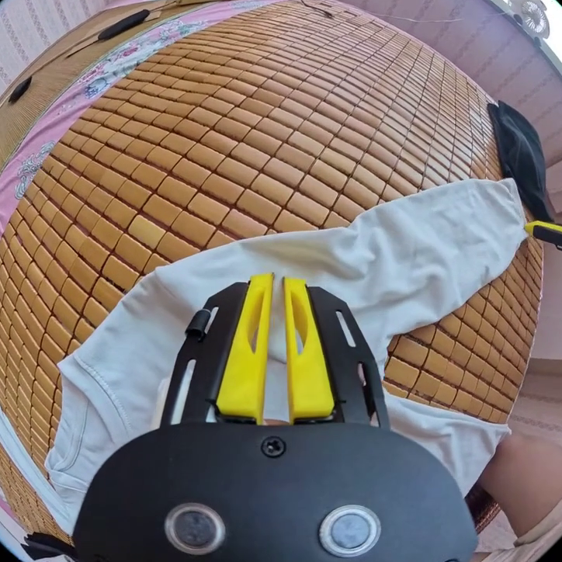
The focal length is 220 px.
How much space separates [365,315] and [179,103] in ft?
1.21

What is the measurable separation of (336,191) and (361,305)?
131mm

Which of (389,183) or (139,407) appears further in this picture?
(389,183)

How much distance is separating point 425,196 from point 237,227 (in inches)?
9.78

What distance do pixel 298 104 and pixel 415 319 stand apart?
32.1 cm

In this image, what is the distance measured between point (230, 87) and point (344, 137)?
187 mm

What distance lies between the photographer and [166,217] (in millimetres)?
207

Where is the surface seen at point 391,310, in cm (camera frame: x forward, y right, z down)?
(21.1, 11.6, 3.1)

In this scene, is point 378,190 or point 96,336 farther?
point 378,190

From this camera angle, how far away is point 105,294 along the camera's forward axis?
0.613 ft

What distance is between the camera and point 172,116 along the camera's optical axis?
0.742ft

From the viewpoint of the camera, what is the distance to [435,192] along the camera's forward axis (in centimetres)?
24.7

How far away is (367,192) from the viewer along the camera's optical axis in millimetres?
239

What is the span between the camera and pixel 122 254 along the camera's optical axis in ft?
0.64

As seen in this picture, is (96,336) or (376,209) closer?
(96,336)

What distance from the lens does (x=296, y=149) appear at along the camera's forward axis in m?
0.24

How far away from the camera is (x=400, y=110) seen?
275mm

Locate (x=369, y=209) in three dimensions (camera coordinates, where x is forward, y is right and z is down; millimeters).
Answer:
(234, 103, -83)

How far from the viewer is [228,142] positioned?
0.23 m

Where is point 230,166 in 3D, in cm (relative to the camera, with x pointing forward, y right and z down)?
(22.4, -5.7, -12.9)

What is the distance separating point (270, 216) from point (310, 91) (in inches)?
9.03
